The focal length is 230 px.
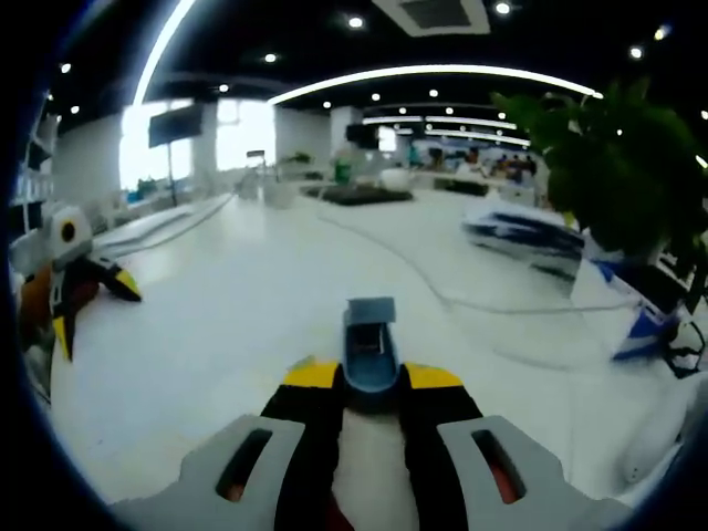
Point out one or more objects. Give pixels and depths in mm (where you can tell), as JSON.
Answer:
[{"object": "table", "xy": [243, 288], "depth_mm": 210}, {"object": "cable", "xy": [443, 297]}, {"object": "small blue hole punch", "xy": [370, 353], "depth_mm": 110}, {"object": "leafy plant", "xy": [620, 165]}]

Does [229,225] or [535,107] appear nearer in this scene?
[535,107]

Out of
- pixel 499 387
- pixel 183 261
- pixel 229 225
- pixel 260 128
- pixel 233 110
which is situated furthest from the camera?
pixel 260 128

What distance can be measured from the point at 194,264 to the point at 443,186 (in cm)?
306.4

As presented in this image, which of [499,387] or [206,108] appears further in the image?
[206,108]

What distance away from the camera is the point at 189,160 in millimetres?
3113

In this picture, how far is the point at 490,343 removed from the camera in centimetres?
14.4

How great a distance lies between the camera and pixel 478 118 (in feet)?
14.922

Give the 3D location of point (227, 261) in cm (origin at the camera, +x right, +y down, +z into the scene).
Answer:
(-18.1, 0.5, 26.6)

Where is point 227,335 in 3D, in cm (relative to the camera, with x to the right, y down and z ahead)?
(-10.4, 5.8, 14.6)

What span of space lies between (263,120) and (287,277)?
5442 mm

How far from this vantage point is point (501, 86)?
3.129 meters

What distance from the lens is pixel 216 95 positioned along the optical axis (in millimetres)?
3083

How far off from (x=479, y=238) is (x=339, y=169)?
0.821 meters

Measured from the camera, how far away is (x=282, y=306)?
0.608ft

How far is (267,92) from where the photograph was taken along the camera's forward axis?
3.905m

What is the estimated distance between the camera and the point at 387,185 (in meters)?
0.685

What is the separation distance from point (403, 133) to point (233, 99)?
12.668 ft
